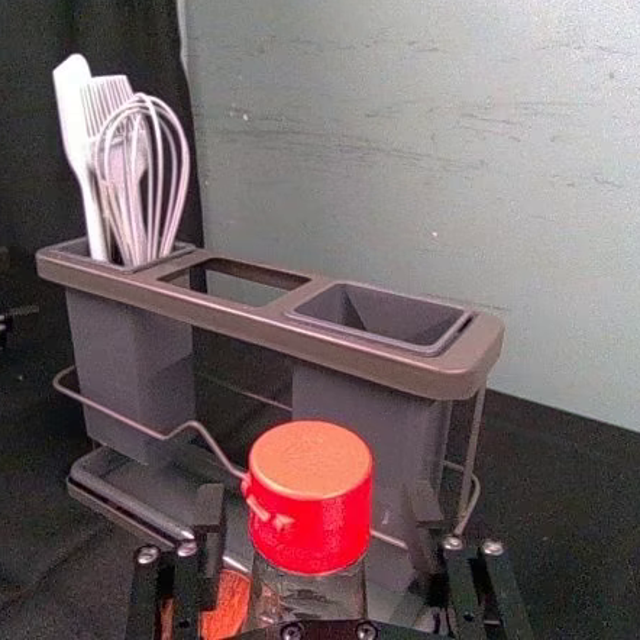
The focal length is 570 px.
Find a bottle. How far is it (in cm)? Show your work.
Position in the image: (307, 484)
Edges: (249, 526), (369, 526)
Span in the image = 369 - 249 = 120 px
Actual span: about 2.8 cm
Depth = focal length * actual span / span in the image = 570 * 2.8 / 120 = 13.3 cm
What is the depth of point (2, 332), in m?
0.377
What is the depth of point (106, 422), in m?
0.331
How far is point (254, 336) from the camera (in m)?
0.231
